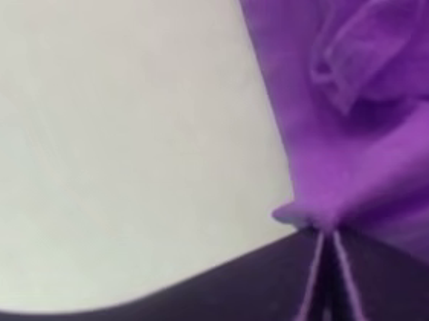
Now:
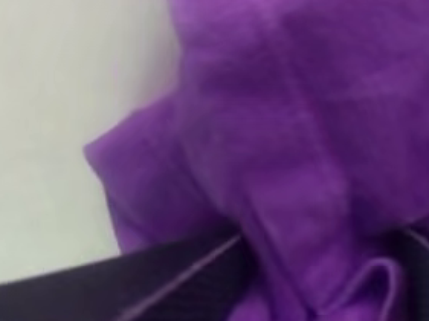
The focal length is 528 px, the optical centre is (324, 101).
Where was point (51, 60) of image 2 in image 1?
out of view
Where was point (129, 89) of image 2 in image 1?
out of view
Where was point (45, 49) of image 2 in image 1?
out of view
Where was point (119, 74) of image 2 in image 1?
out of view
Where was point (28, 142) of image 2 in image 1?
out of view
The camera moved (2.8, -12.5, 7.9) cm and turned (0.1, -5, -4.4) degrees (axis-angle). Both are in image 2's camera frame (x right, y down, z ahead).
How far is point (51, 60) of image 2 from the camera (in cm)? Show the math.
Match in image 1: out of view, so can't triangulate
Depth by eye ≈ 13.1 cm
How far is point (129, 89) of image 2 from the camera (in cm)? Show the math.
Match in image 1: out of view, so can't triangulate
Depth by eye ≈ 12.8 cm
